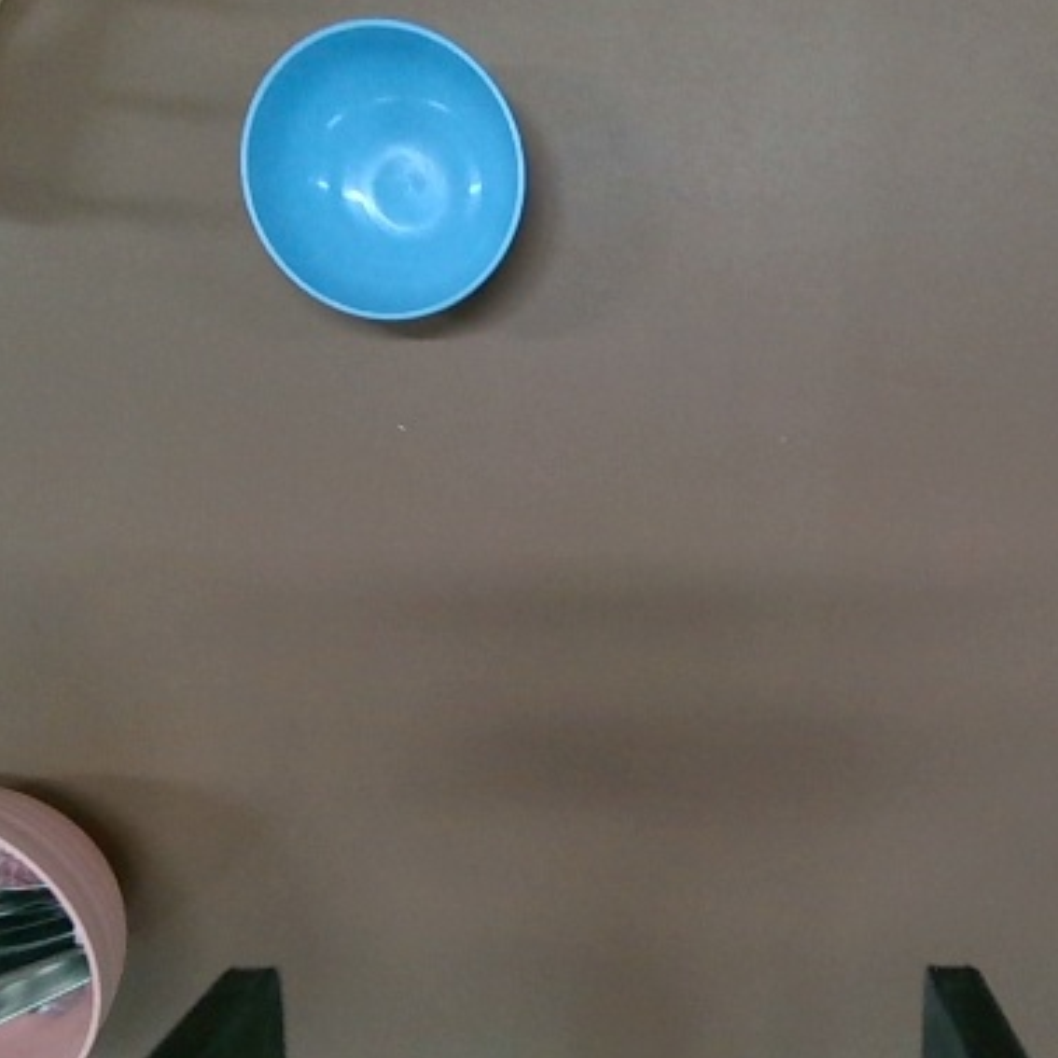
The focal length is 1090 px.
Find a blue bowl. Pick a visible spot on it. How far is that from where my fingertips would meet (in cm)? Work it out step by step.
Where the fingertips would meet: pixel (606, 990), depth ≈ 16.4 cm
Blue bowl: pixel (382, 149), depth ≈ 53.8 cm
Ahead = object depth - fingertip depth = 53.8 - 16.4 = 37.4 cm
Right of the fingertips ≈ -13.6 cm
Down from the fingertips ≈ -27.7 cm
Distance = √(ahead² + right² + down²) = √(37.4² + (-13.6)² + (-27.7)²) = 48.5 cm
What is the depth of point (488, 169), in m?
0.534
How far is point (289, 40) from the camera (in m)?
0.539
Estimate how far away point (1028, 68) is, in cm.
53.8
